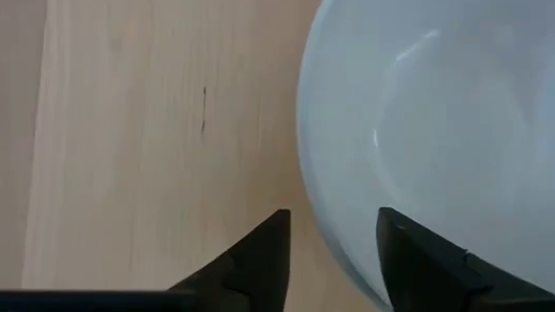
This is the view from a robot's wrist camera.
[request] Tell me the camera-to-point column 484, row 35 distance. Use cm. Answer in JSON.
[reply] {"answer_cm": 13.4}
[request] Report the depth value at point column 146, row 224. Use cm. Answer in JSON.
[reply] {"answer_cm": 15.8}
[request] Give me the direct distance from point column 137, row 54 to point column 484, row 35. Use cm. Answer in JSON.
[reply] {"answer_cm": 15.1}
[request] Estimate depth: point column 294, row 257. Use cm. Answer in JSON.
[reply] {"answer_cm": 16.2}
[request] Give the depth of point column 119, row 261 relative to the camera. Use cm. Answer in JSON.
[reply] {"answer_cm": 15.8}
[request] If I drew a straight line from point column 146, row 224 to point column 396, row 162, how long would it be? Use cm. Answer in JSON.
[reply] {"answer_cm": 11.5}
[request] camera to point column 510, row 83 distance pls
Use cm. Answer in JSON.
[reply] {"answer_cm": 13.8}
